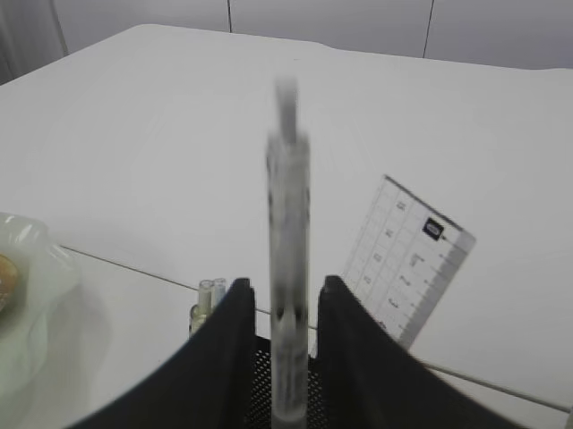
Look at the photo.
Forward gap along the tool axis between gripper tips and the ruler (cm)? 0.5
Please tell me how far I should go up or down in the gripper's own frame to center on the ruler. Report lengths in cm. Use signs: + is down. -0.9
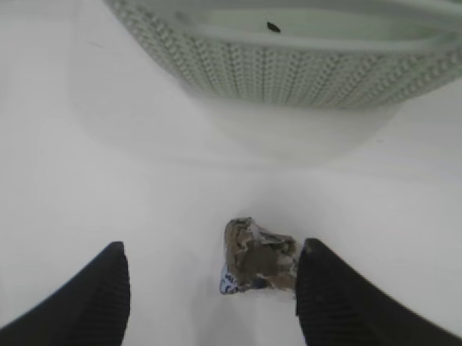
Forward gap along the tool axis between gripper tips and the basket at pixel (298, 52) (cm)? 1.6
Please tell me how far I should go up or down in the gripper's own frame to center on the basket. Report lengths in cm. Count down as positive. -5.8
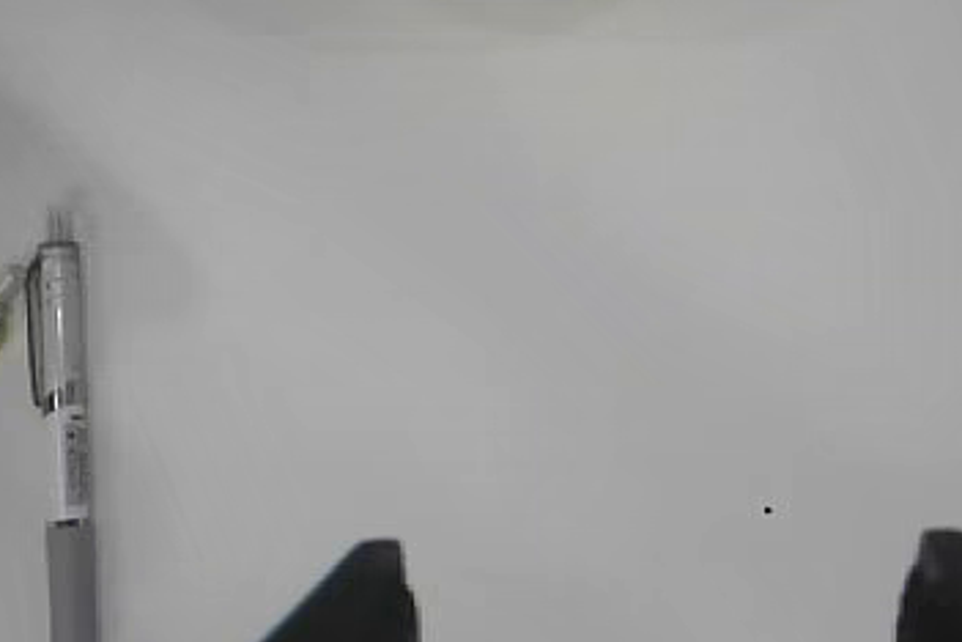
Forward gap along the tool axis between gripper tips and the pen at pixel (53, 281) (cm)? 28.0
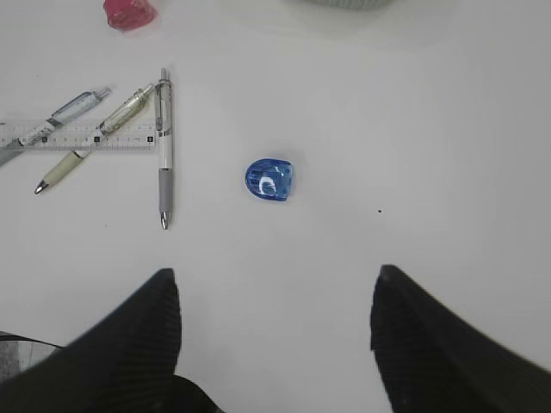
Forward gap along the tool axis between gripper tips and the glossy blue oval pencil sharpener (cm)? 24.3
